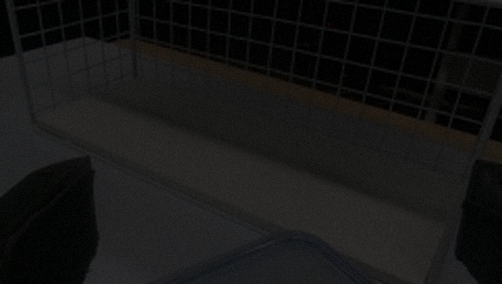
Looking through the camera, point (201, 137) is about 440 mm away.
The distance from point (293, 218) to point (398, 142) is 195 mm.
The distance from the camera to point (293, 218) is 339 mm.
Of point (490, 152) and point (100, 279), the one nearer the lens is point (100, 279).
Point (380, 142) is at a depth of 465 mm.
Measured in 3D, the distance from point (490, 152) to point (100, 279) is 418 mm.
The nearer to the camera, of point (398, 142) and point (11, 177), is point (11, 177).
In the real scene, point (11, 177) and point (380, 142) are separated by 351 mm, point to point.
